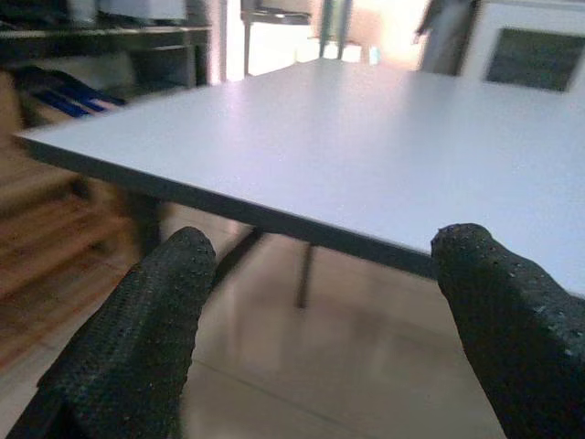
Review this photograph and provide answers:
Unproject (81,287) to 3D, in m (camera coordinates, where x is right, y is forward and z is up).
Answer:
(-0.580, 1.000, -0.185)

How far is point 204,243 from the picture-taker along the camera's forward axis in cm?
9.7

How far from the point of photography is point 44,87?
105.6 centimetres

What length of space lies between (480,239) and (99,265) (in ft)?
3.860

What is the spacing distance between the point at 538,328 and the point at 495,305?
12 mm

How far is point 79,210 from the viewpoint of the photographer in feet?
3.215

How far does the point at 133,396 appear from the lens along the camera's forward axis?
6.0cm

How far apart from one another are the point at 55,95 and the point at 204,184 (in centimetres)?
103.7

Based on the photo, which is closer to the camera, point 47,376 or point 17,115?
point 47,376

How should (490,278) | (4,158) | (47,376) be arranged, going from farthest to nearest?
(4,158) → (490,278) → (47,376)

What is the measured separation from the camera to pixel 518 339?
0.218 feet

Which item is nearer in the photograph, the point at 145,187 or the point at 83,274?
the point at 145,187

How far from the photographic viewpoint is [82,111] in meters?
1.029

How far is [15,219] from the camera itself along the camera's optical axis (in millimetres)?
869

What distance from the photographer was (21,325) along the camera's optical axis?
2.904 ft

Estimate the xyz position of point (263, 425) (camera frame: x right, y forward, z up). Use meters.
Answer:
(-0.069, 0.811, -0.454)

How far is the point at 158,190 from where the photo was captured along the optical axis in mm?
300

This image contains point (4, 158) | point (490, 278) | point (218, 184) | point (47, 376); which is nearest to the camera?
point (47, 376)

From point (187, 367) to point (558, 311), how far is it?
74mm

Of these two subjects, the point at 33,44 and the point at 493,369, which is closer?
the point at 493,369

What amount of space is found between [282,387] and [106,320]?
92.1 cm

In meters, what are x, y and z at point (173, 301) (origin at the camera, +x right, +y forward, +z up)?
(-0.025, 0.075, -0.017)

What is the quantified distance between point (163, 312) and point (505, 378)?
0.217 feet
